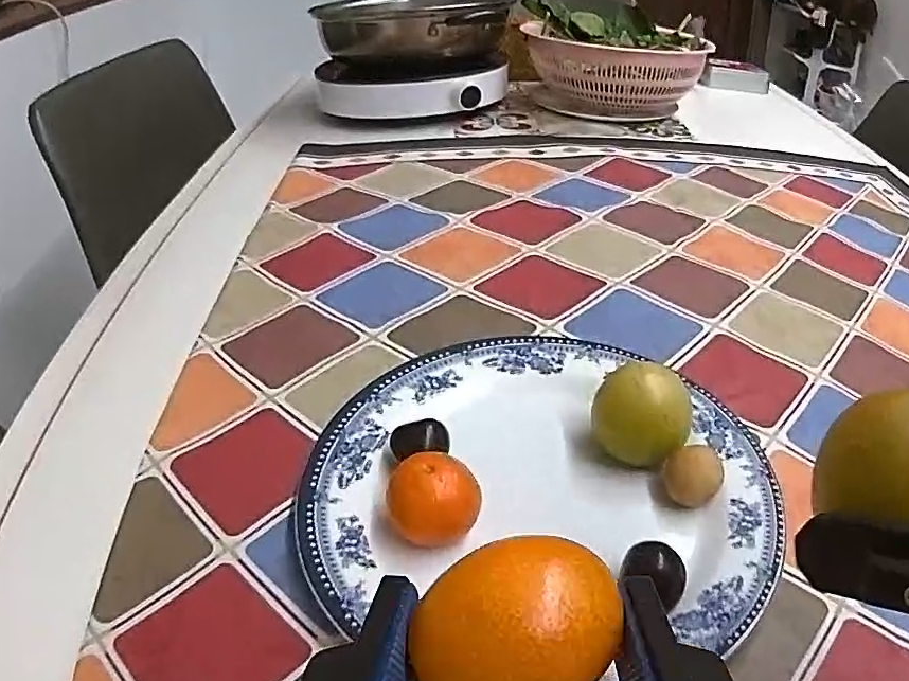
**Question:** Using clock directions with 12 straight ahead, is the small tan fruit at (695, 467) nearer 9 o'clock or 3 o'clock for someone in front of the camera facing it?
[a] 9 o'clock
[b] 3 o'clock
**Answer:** [a]

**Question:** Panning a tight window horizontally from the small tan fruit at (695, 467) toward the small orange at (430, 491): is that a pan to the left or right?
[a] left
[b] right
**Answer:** [a]

